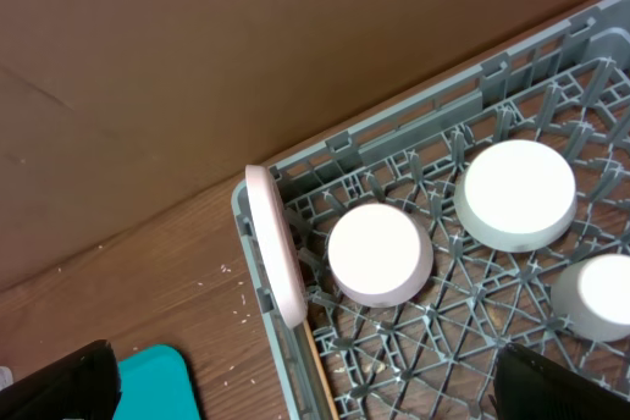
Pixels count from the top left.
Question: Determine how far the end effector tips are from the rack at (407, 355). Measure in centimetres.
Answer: That's about 39.5 centimetres.

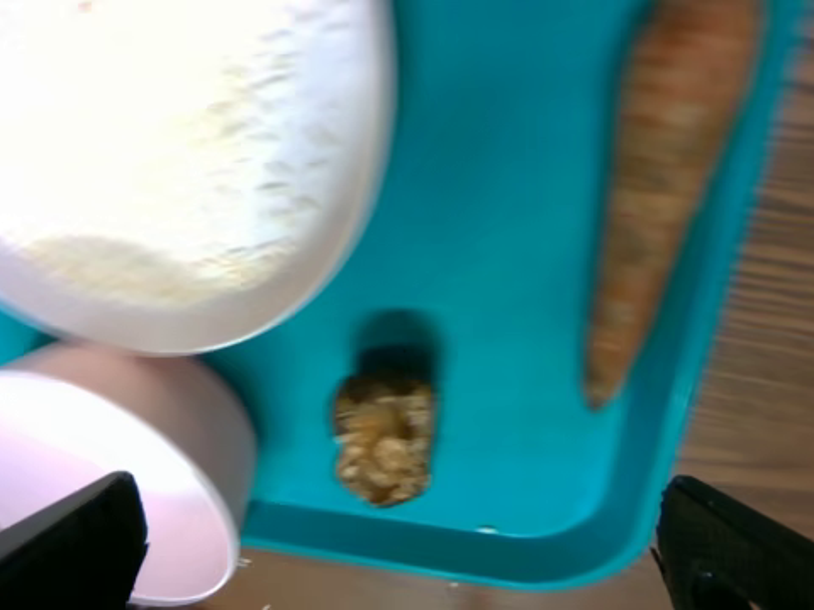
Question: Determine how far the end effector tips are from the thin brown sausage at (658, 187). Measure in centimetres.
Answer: That's about 9.3 centimetres.

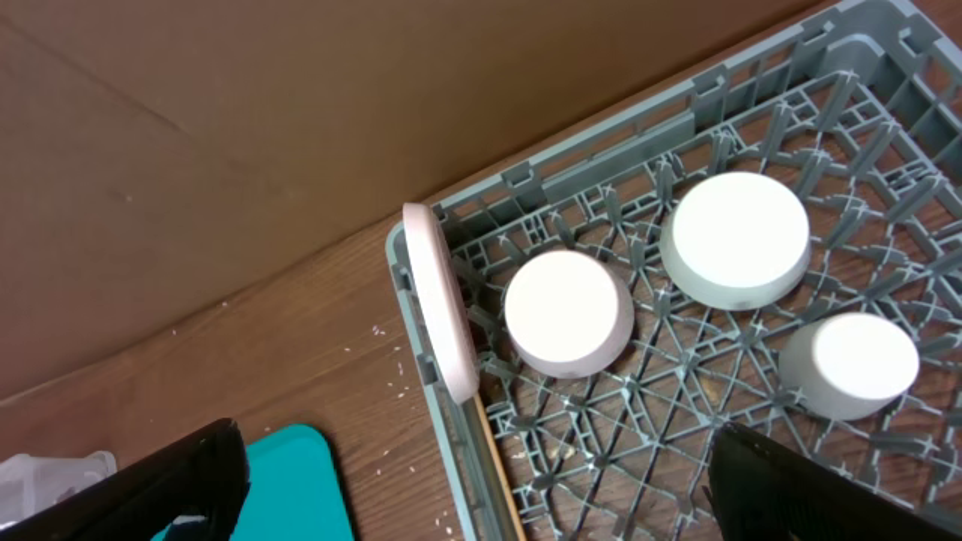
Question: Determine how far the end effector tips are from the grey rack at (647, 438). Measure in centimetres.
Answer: That's about 38.9 centimetres.

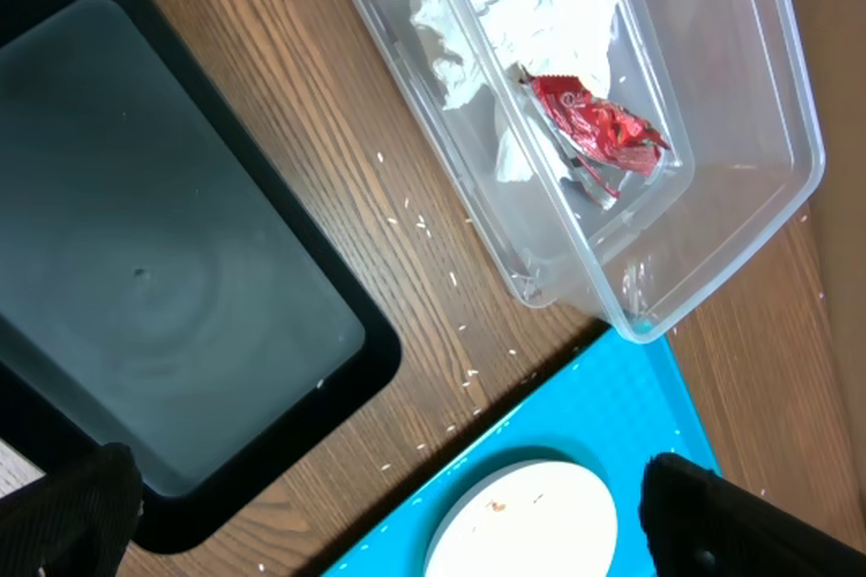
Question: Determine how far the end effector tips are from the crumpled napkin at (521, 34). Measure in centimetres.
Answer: That's about 31.0 centimetres.

